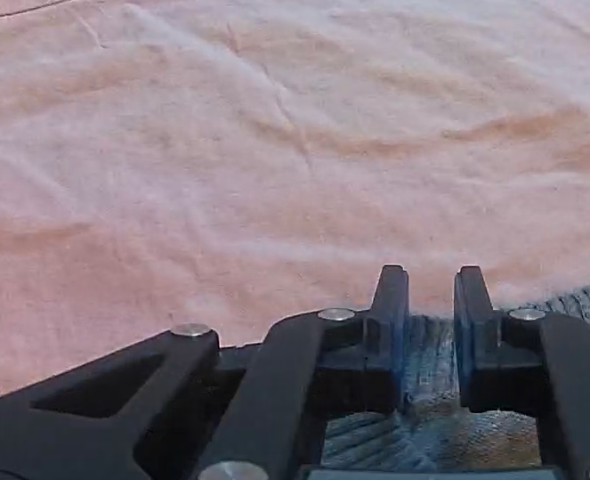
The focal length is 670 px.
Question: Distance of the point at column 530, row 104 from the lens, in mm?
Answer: Roughly 229 mm from the viewpoint.

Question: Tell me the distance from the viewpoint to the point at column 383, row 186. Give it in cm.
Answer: Close to 21.0 cm.

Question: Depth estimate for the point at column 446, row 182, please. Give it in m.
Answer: Approximately 0.211 m.

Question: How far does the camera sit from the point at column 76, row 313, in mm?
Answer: Depth: 183 mm.

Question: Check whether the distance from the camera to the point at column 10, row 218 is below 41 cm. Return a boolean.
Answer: True

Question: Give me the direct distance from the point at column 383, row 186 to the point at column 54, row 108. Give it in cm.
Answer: That's roughly 11.8 cm.

